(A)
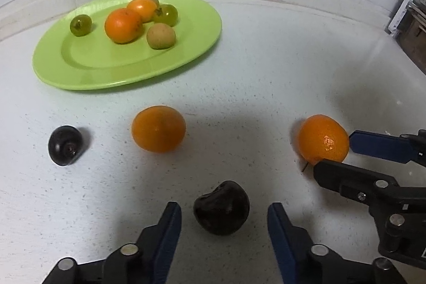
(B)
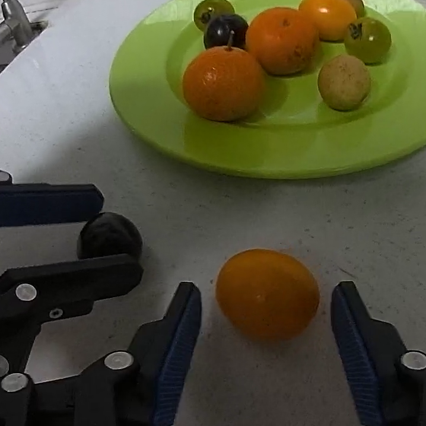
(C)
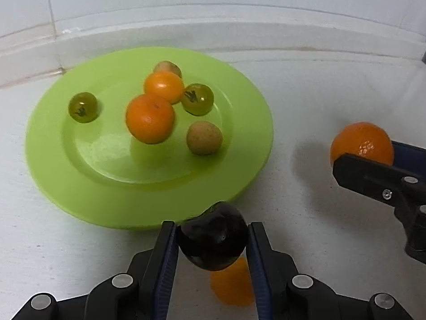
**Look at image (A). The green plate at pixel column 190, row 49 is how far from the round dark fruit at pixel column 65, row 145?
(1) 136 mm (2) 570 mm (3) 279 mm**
1

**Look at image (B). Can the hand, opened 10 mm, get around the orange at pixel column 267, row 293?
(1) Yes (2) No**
2

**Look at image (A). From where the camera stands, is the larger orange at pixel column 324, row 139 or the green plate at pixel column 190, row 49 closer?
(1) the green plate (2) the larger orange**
2

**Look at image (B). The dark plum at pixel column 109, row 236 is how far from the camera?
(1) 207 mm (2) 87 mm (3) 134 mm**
3

